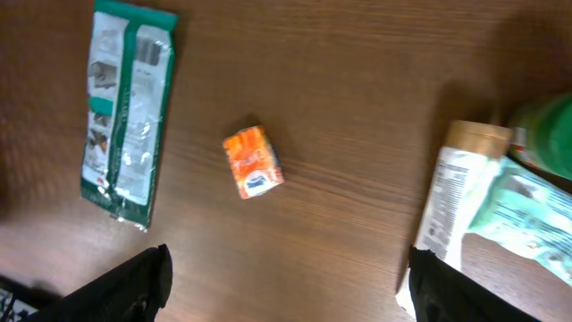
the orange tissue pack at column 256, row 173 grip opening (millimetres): 54
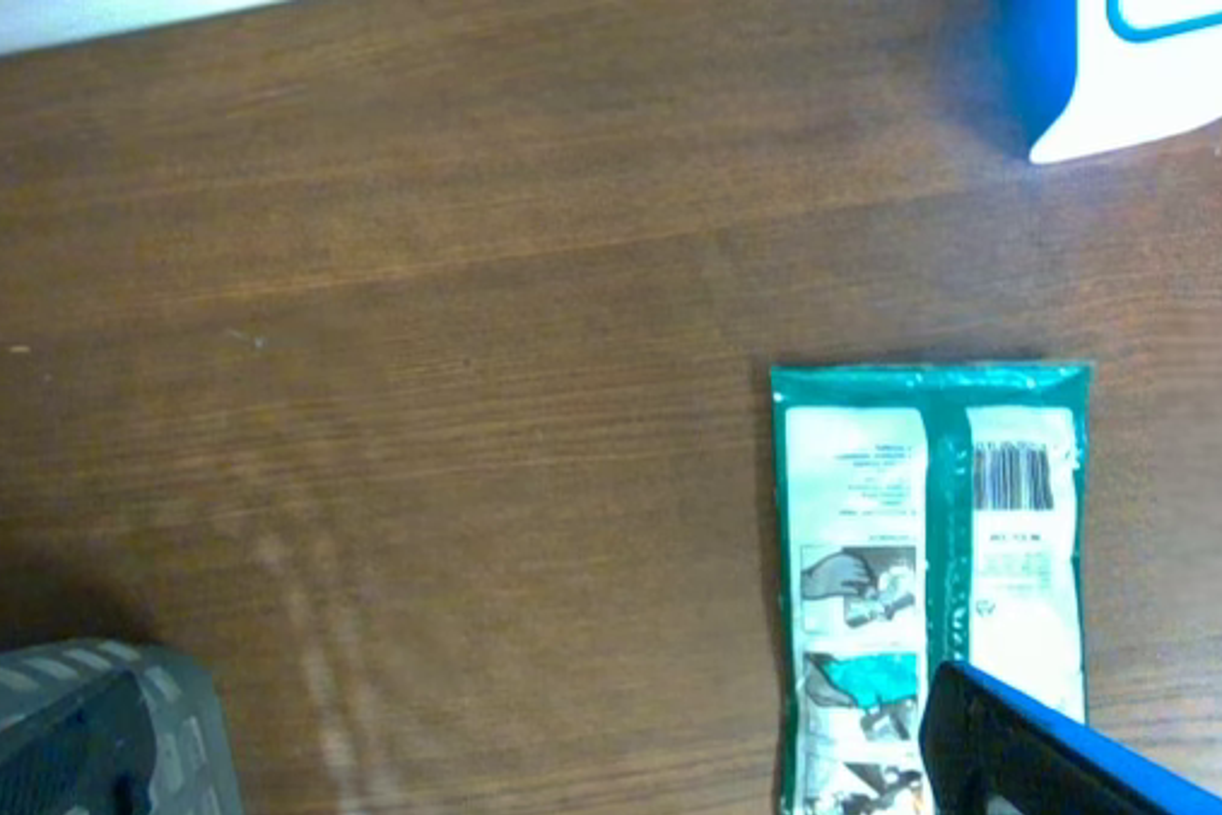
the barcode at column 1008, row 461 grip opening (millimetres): 33
